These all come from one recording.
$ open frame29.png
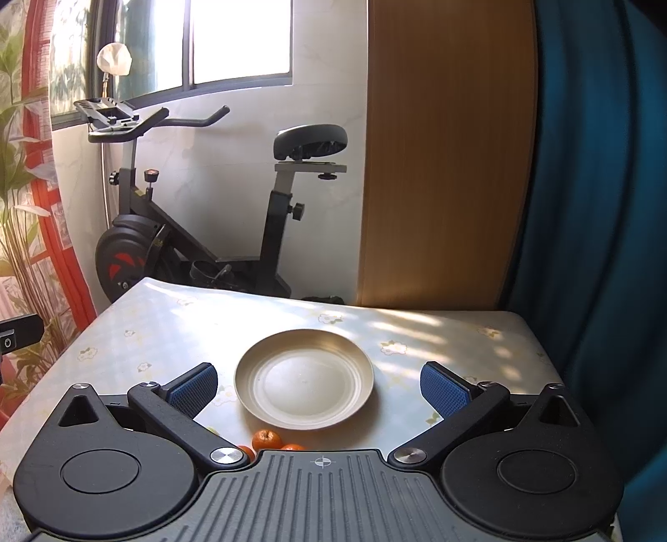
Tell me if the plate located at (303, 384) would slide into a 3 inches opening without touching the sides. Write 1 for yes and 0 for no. 0
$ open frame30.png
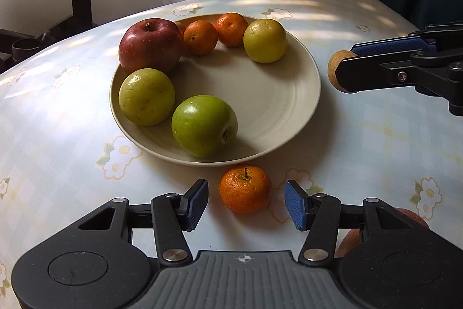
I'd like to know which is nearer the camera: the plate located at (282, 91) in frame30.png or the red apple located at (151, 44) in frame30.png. The red apple
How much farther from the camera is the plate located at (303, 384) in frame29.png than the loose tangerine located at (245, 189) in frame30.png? 11.3 inches
